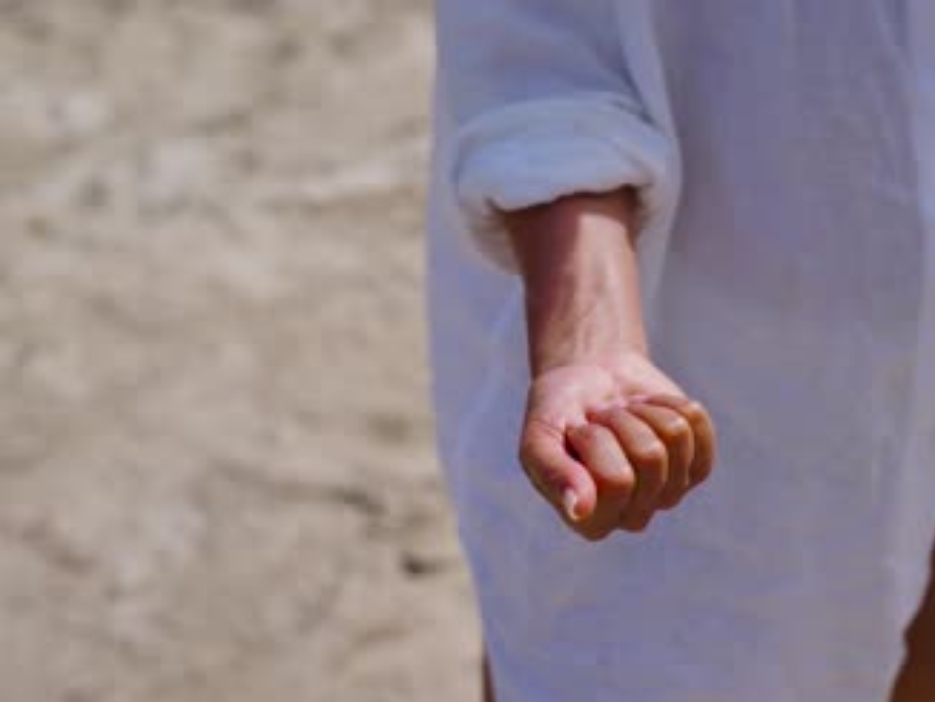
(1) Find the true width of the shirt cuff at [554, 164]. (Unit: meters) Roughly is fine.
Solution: Around 0.1 meters
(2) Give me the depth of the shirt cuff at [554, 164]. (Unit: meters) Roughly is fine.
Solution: Around 1.5 meters
